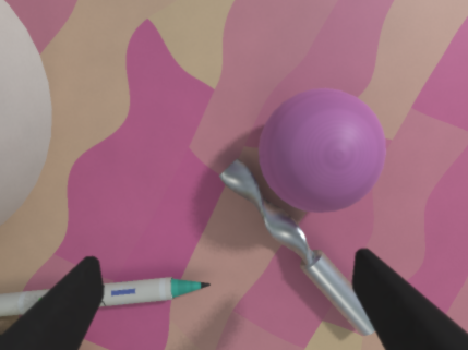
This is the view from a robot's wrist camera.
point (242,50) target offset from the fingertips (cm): right: 1, up: 6, forward: 5
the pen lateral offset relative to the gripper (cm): left: 4
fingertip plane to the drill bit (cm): 3
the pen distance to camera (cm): 13
